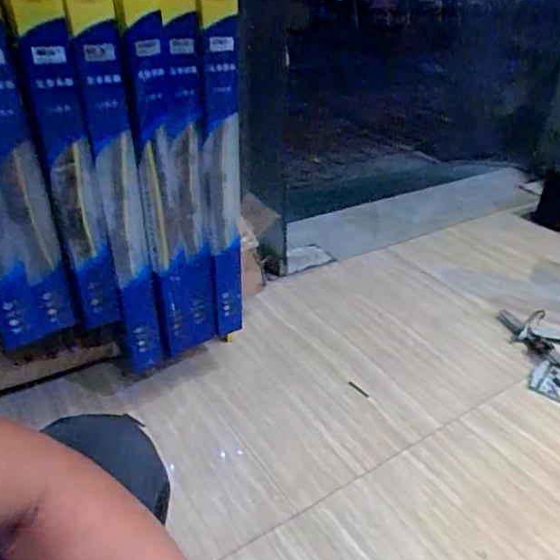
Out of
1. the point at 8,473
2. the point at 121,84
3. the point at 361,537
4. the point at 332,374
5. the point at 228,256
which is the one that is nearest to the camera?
the point at 8,473

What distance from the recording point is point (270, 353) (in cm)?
128.0

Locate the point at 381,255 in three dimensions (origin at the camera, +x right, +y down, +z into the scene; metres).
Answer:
(0.321, -0.075, 1.671)

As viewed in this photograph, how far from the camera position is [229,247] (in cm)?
106.3

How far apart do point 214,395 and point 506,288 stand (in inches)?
37.92

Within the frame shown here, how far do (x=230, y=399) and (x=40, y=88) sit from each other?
67.5 centimetres

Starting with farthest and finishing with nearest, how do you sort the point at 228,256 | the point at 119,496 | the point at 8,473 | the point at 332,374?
the point at 332,374 → the point at 228,256 → the point at 119,496 → the point at 8,473

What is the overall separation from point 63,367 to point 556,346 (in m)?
1.18

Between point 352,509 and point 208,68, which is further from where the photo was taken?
point 352,509

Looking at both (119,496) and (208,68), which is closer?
(119,496)

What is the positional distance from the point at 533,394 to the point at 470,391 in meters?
0.16

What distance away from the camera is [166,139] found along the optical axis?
850mm

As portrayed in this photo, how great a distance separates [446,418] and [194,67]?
0.82 meters

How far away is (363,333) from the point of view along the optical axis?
133.3 centimetres

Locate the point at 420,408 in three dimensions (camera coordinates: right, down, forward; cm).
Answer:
(30.8, 28.3, 112.9)

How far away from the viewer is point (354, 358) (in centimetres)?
125.4

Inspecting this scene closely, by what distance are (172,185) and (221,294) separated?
0.888 ft

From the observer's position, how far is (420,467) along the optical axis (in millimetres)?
993

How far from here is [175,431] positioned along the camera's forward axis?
1.06 metres

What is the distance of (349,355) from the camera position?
1265 mm

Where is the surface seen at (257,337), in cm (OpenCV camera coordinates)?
(-5.3, 14.5, 132.4)

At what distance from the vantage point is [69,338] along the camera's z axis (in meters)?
1.04
